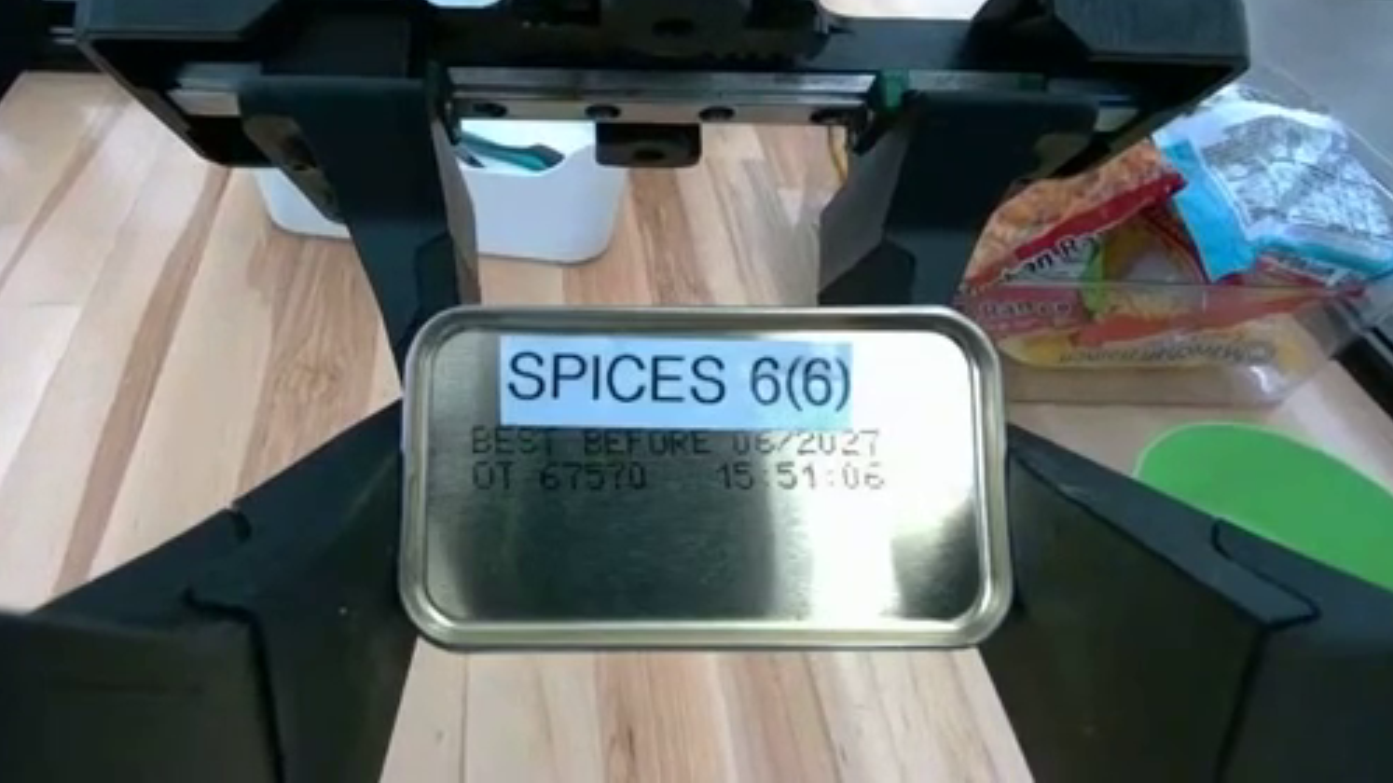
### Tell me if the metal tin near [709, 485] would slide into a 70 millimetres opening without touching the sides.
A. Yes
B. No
A

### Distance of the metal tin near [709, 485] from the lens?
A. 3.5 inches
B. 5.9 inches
A

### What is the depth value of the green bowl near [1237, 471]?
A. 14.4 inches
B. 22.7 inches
A

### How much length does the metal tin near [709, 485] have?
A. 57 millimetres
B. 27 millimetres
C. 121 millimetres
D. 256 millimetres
A

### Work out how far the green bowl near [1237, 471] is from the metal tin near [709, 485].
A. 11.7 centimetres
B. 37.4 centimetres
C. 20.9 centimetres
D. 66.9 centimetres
B

